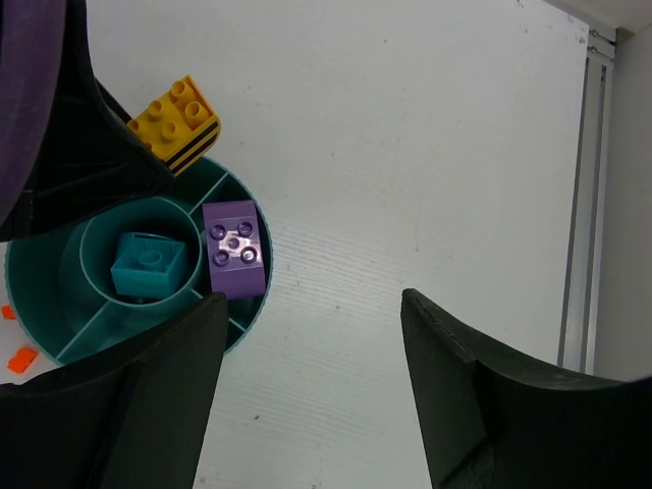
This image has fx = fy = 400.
Question: For the next grasp on the round teal dish at pixel (68,308), shift left or shift right?
Answer: left

Question: Where's the purple brick at pixel (236,267) relative to the claw, left or right?
Answer: left

Question: Along the gripper's pointing direction, would the purple brick at pixel (236,267) lie beyond a 0.15 meters advance?
Answer: No.

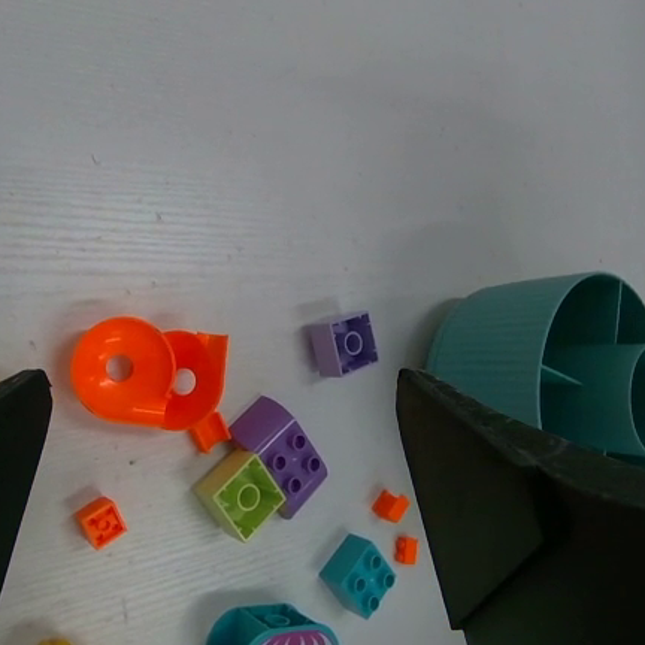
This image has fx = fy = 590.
Question: For the next grasp on the small pale purple plastic brick at pixel (265,430), shift left or shift right?
Answer: right

Question: Where's the round teal ribbed plastic dish at pixel (560,354) relative to the claw, left or right?
Answer: right

Question: Along the gripper's pointing direction, would the small pale purple plastic brick at pixel (265,430) lie beyond a 0.029 meters advance?
Answer: Yes.

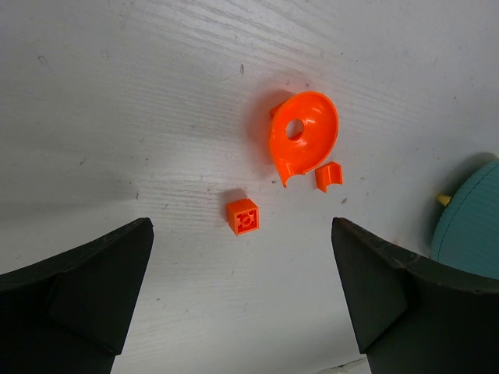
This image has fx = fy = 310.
Question: For the next grasp on the orange disc at pixel (299,153), shift left or shift right?
Answer: right

Question: Along the gripper's pointing direction, would the orange disc at pixel (299,153) lie beyond a 0.1 meters advance?
Answer: No.

